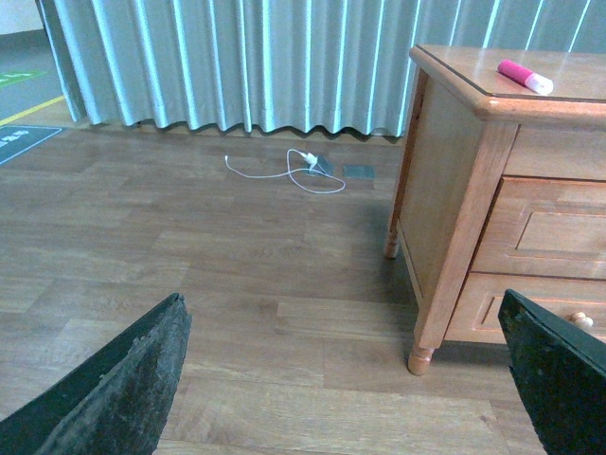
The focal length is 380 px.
how far away is the spot at 439,106 from the camera in this shot
Give it in inches.

~23.7 inches

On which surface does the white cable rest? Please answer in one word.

Floor

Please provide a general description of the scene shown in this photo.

The photo shows a room with a wood-look floor and a pale curtain along the back. A wooden piece of furniture with drawers stands on the right, with a small cylindrical object on top of it, and a cable lies on the floor near the curtain. Two dark gripper fingers are visible at the lower left and lower right edges.

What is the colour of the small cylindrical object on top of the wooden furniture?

Pink with a white end

What's the length of the vector from the wood floor located at 237,283 to the spot at 439,106 in inches?

~23.0 inches

For the spot at 418,158 and the spot at 484,301, how much farther from the camera is the first in inches?

~6.8 inches

